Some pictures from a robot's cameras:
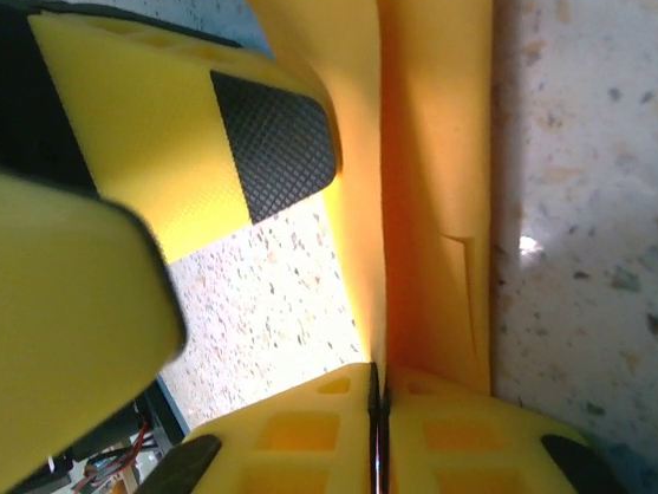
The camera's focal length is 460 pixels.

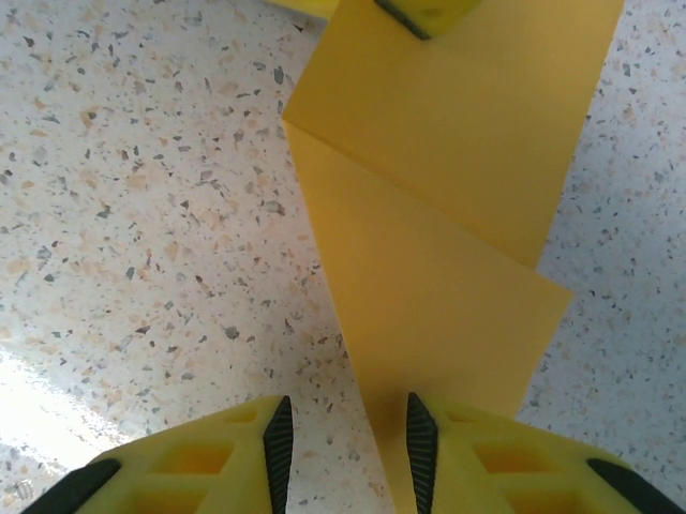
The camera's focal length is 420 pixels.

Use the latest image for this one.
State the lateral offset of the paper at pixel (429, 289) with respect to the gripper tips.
right 0.9 inches
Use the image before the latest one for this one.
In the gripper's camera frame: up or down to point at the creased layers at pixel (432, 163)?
up
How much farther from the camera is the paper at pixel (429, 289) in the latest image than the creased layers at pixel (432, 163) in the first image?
1.9 inches
